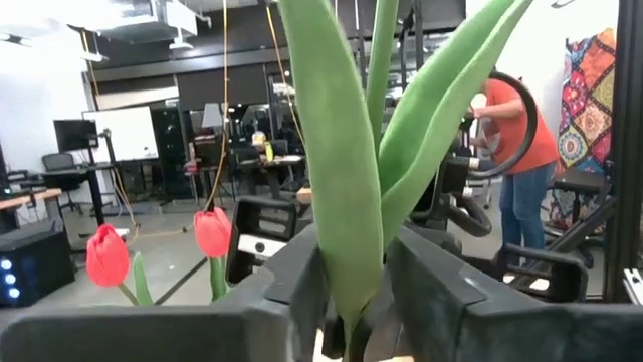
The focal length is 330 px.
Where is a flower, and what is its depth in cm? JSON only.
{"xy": [108, 257], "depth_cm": 26.4}
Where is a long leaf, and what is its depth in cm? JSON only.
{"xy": [332, 106], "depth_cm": 6.6}
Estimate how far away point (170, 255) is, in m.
3.43
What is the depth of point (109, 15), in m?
3.81
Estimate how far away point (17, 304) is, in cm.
258.3
